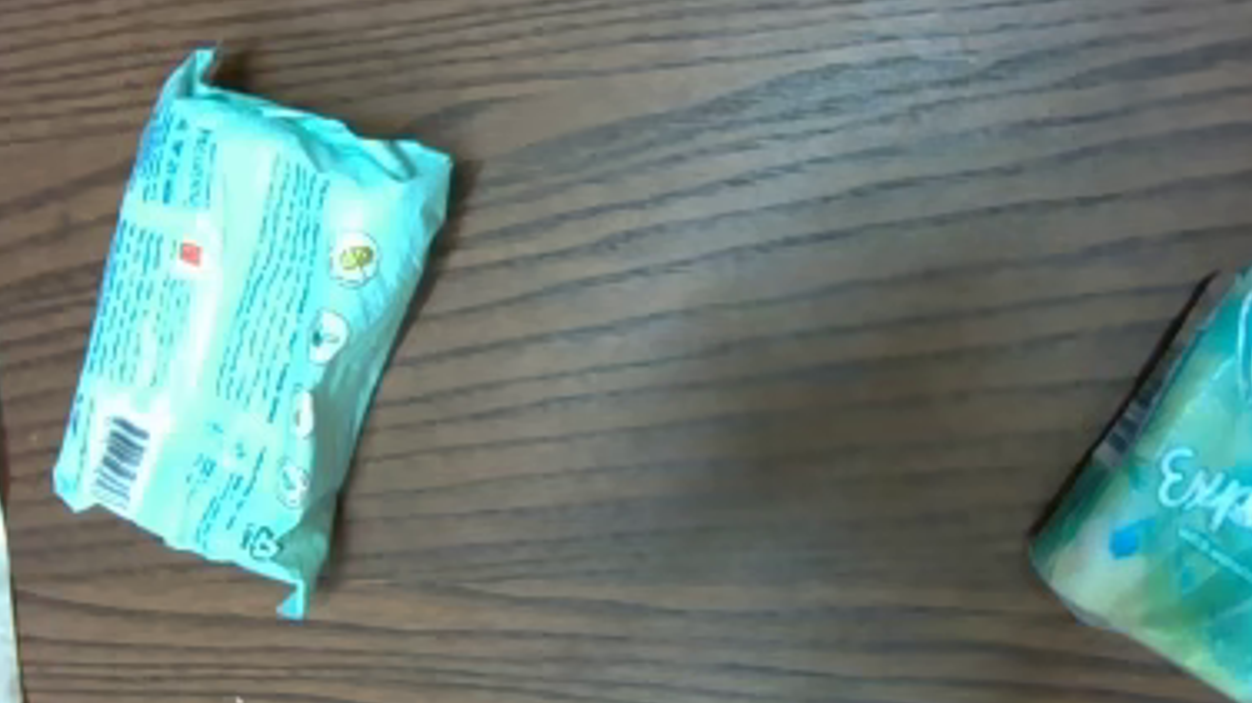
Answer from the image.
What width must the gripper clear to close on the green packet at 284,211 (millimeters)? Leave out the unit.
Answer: 69
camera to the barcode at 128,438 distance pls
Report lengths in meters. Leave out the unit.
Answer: 0.265
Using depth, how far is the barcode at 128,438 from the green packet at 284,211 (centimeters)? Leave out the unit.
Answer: 7.3
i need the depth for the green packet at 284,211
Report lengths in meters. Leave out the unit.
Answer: 0.241
